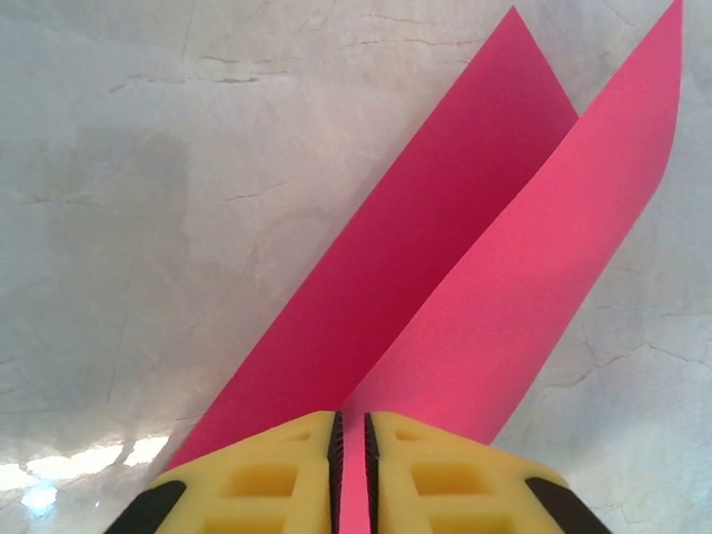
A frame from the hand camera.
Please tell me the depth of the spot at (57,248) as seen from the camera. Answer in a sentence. The distance between the lens and the spot at (57,248) is 9.2 cm.
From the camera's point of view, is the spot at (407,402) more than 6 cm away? yes
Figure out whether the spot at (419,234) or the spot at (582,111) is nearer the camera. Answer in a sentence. Depth-wise, of the spot at (582,111) and the spot at (419,234), the nearer is the spot at (419,234).
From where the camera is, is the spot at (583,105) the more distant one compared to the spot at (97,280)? yes
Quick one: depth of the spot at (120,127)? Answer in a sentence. The distance from the camera to the spot at (120,127) is 9.4 cm.
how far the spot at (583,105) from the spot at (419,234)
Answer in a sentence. The spot at (583,105) and the spot at (419,234) are 8.4 cm apart.
